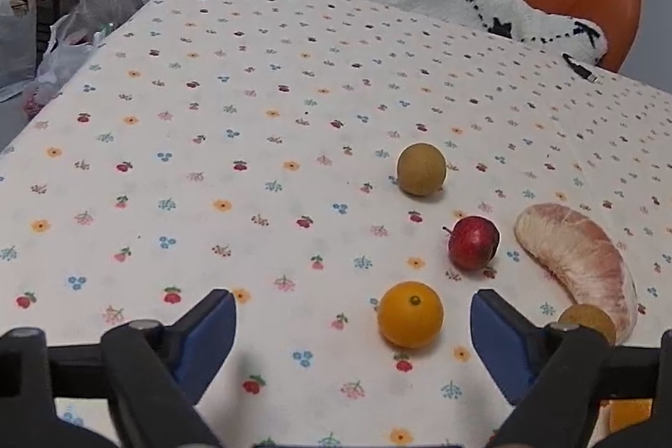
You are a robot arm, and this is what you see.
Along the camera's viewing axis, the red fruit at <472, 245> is 23.1 cm out.
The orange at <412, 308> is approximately 2.4 cm in width.
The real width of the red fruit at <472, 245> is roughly 2.2 cm.
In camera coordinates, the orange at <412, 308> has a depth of 18.9 cm.
